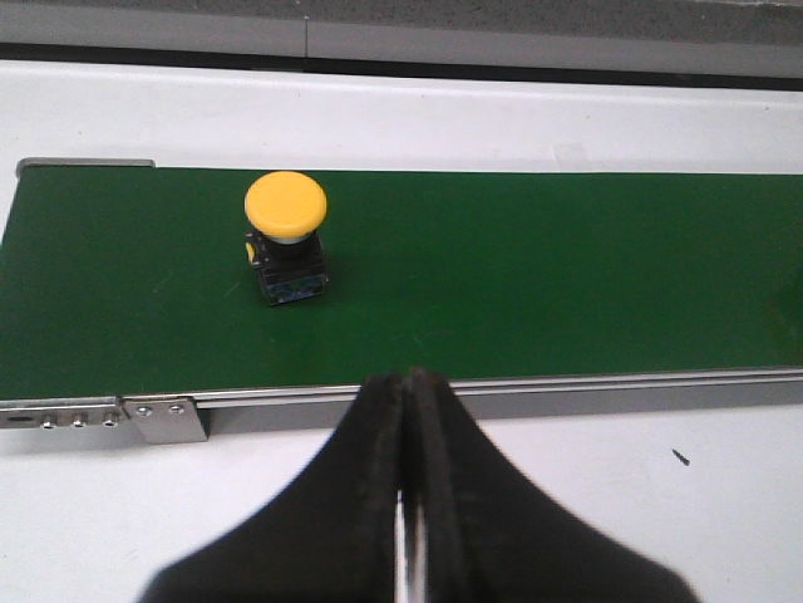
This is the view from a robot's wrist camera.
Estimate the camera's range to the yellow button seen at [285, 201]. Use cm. 28.6 cm
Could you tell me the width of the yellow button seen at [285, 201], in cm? 3.7 cm
